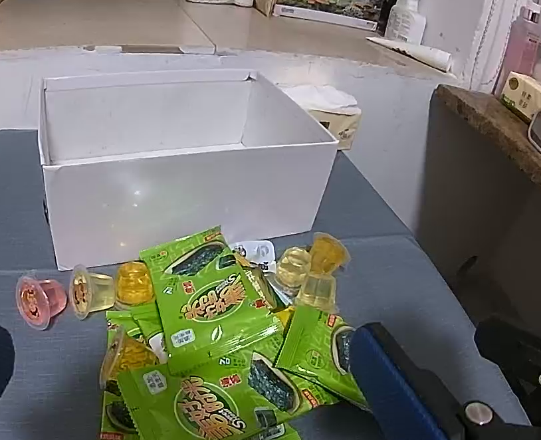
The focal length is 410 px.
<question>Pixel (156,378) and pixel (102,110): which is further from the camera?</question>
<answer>pixel (102,110)</answer>
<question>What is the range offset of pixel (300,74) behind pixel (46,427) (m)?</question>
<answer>0.409 m</answer>
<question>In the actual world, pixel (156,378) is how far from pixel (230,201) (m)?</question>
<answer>0.194 m</answer>
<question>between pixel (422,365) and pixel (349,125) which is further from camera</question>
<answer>pixel (349,125)</answer>
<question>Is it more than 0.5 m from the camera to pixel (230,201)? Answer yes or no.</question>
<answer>no</answer>
